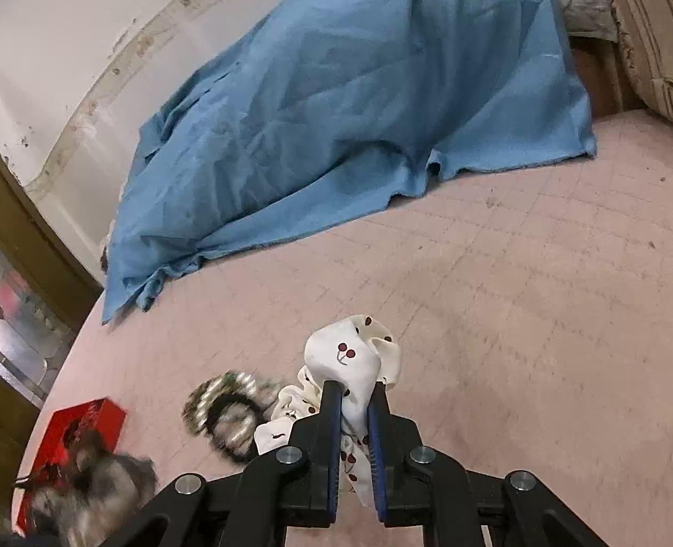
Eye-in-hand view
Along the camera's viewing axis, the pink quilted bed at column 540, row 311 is 7.4 inches out.
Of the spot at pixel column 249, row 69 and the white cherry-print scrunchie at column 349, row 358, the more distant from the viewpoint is the spot at pixel column 249, row 69.
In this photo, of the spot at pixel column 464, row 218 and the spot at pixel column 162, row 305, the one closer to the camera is the spot at pixel column 464, row 218.
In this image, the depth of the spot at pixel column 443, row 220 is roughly 12.5 inches.
